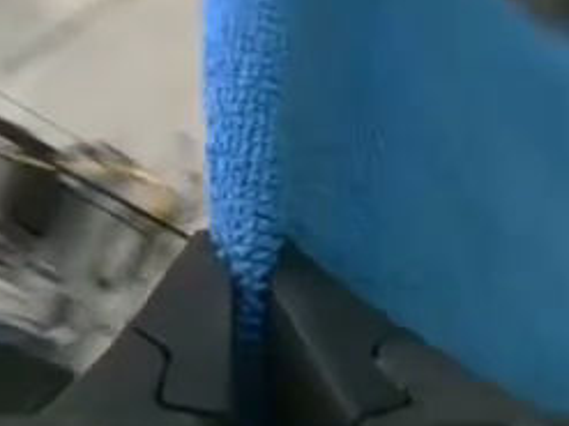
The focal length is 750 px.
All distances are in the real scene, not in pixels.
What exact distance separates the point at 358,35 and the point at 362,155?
2.1 cm

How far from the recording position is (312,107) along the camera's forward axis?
0.118 meters

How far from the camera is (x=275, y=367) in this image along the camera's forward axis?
0.290 feet

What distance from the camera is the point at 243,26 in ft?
0.342

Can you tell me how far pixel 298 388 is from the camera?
79 millimetres

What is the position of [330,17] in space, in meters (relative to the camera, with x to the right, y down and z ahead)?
(0.007, -0.033, 0.124)

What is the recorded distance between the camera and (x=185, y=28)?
298.7cm

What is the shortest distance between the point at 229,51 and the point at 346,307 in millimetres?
41

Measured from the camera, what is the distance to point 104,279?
257.8 cm

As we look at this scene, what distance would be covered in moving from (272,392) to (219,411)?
1.16 inches

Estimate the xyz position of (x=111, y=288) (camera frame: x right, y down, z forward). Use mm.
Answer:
(-591, 258, 2514)

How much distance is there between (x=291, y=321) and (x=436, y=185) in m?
0.066

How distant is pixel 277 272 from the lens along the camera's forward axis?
9.2 cm

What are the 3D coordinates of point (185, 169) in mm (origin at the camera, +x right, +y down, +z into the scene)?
(-335, -147, 2470)

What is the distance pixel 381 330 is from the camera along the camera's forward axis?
0.254 ft

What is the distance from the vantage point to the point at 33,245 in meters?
3.093

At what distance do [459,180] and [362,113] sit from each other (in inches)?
1.07
